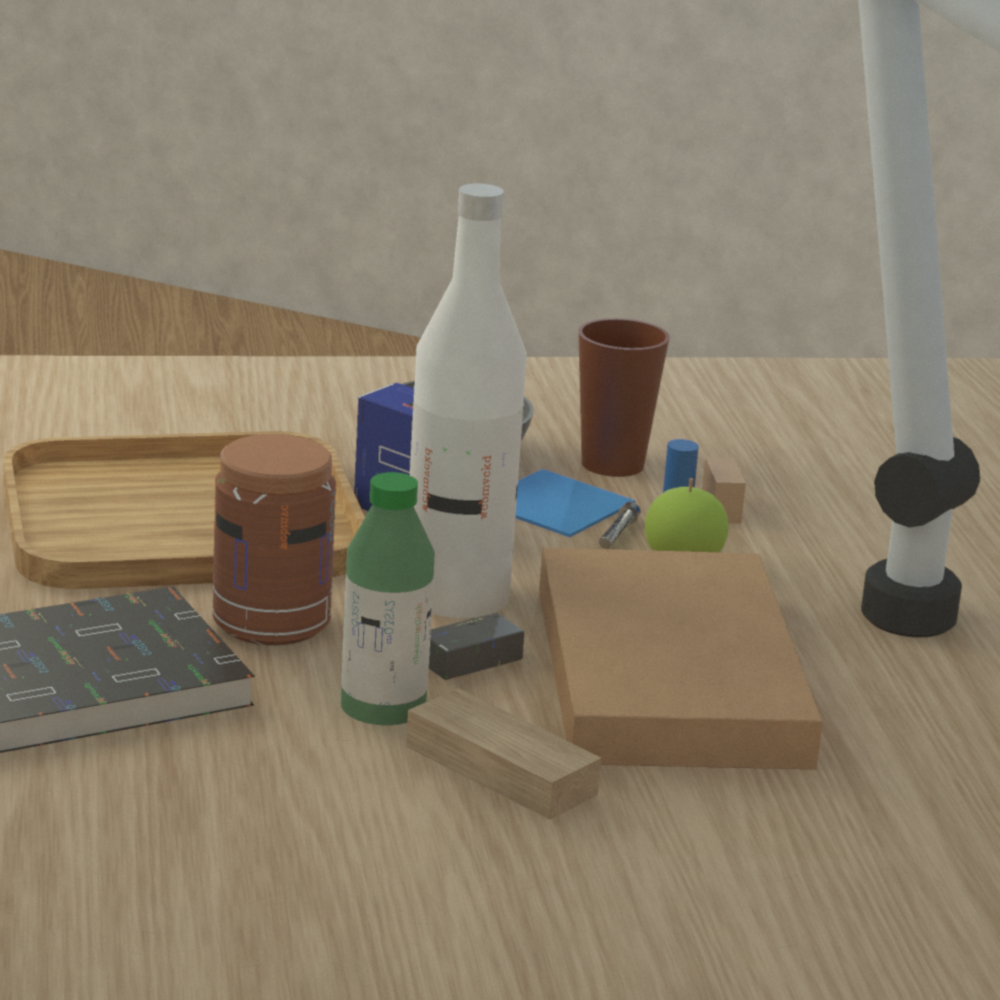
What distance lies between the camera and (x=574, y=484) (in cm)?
203.9

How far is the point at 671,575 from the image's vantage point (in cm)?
181.5

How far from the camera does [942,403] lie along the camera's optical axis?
1.784 m

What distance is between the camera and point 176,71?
4.997m

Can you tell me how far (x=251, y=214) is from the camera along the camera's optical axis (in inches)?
198.42

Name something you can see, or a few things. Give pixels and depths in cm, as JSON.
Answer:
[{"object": "block", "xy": [725, 485], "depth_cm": 198.1}]

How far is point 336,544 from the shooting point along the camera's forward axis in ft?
6.254

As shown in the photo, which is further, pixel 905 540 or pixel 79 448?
pixel 79 448

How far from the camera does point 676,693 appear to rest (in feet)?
5.413

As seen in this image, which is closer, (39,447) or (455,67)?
(39,447)

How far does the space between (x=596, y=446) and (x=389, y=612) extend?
468mm

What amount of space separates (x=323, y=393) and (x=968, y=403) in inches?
22.37

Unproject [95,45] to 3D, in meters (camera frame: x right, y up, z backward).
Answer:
(-0.793, 0.891, -5.052)

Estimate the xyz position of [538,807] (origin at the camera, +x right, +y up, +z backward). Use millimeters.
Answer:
(23, -187, -1568)

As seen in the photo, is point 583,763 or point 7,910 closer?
point 7,910

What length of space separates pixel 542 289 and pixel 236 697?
3223 millimetres

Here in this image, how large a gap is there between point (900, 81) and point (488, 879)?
0.614 metres

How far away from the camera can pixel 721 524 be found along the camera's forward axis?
1892 mm
